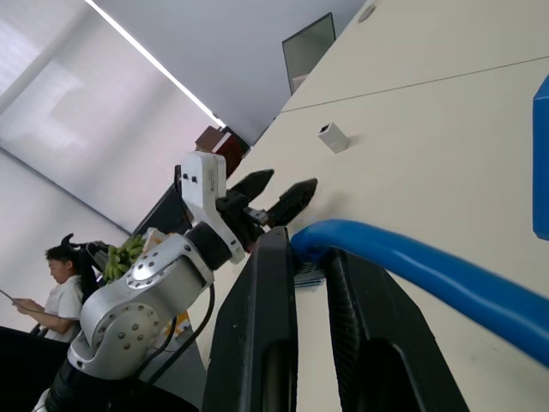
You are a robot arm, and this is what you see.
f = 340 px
Question: I need to know which is nearer the camera, pixel (91, 372) or pixel (327, 202).
Answer: pixel (91, 372)

Question: what is distance of pixel (527, 55) to the camera
Measure in millimetres.
Answer: 279 mm

Question: How far from the camera would you say pixel (115, 372) is? Measure in millimetres.
Answer: 276 mm

Question: Given pixel (428, 334) and pixel (459, 75), return the one closer to the camera.
Answer: pixel (428, 334)

Question: How far from the camera would you say pixel (152, 311) is? Measure in millimetres.
Answer: 281 mm

Question: What distance is there between pixel (91, 372) and pixel (459, 75)? Measure in millimetres.
Answer: 431 mm

